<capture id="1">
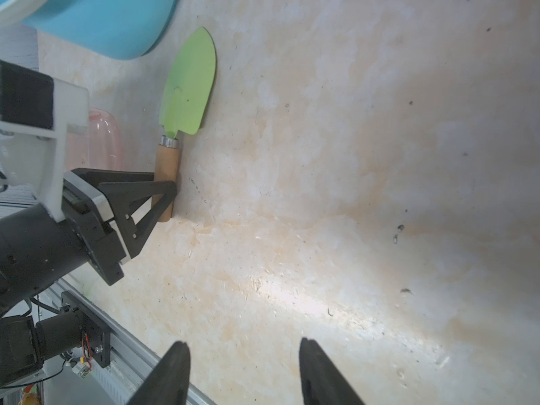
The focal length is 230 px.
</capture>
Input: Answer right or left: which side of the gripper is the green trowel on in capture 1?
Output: left
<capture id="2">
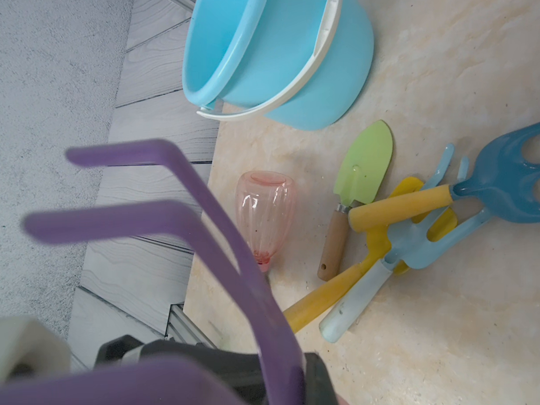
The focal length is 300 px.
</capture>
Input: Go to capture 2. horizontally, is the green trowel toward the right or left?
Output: right
